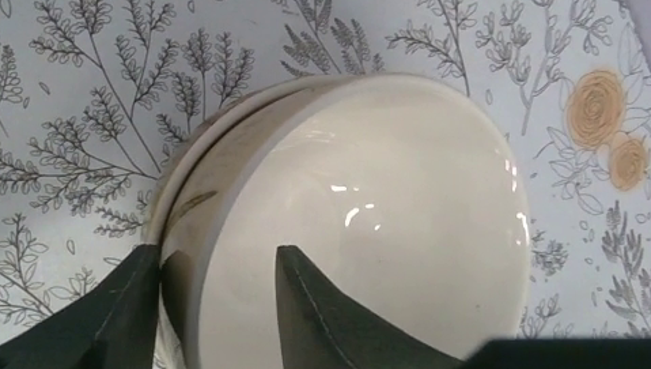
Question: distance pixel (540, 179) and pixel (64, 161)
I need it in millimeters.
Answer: About 226 millimeters, straight-line.

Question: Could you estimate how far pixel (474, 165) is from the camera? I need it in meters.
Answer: It's 0.180 meters away.

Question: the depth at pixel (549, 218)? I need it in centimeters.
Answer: Its depth is about 31.6 centimeters.

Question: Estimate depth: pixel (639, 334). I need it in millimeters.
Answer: 379 millimeters from the camera.

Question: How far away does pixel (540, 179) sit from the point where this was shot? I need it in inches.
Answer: Estimated at 12.1 inches.

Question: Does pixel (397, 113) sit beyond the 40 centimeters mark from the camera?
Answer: no

